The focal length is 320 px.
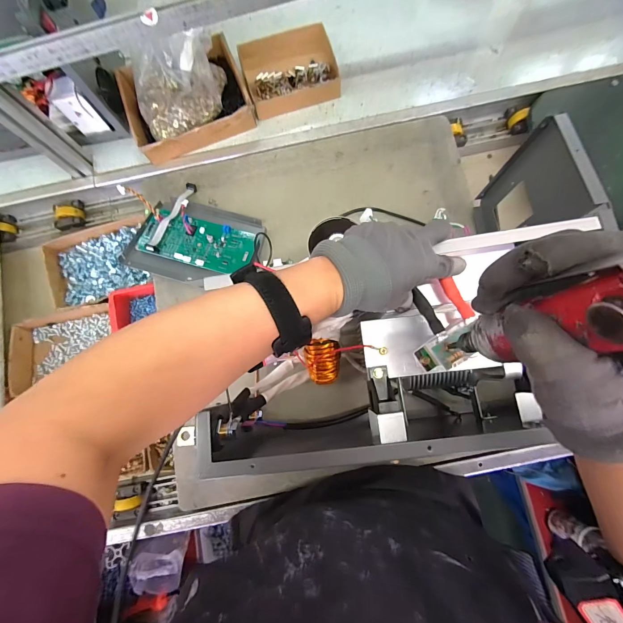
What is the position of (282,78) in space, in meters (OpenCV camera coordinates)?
(-0.056, -0.454, 0.623)

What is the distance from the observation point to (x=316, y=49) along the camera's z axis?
615 mm

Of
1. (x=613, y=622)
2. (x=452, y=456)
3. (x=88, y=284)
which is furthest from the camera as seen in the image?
(x=88, y=284)

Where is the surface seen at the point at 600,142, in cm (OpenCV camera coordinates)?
(52.4, -30.5, 57.8)

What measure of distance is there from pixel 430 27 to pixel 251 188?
49.5 cm

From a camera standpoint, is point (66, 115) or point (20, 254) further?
point (20, 254)

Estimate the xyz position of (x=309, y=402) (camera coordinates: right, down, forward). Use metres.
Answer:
(-0.003, 0.156, 0.549)

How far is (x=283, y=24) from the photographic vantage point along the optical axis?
0.66 meters

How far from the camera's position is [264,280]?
0.23m

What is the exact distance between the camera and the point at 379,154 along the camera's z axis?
1.961 ft

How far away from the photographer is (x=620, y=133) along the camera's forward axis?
57.6 centimetres

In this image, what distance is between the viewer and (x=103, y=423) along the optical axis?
0.16 metres

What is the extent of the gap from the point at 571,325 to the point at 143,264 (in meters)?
0.59

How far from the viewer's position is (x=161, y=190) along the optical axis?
0.61 meters

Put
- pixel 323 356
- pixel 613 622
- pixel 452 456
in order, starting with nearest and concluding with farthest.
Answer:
pixel 613 622 → pixel 323 356 → pixel 452 456

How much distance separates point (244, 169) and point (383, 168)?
262 mm

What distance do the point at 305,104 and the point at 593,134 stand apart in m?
0.53

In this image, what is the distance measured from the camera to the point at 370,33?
64.8 centimetres

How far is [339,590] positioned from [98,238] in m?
0.72

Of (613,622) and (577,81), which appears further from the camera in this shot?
(577,81)

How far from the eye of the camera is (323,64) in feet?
2.04

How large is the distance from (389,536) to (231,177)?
1.960ft

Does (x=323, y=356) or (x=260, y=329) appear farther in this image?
(x=323, y=356)
